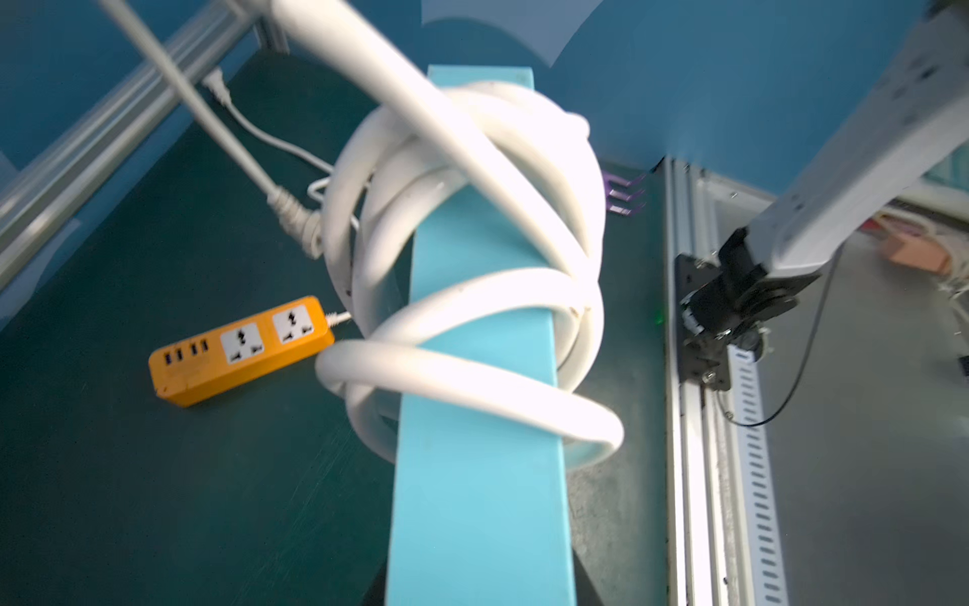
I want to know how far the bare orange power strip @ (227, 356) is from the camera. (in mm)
around 322 mm
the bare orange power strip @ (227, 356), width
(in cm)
around 5.5 cm
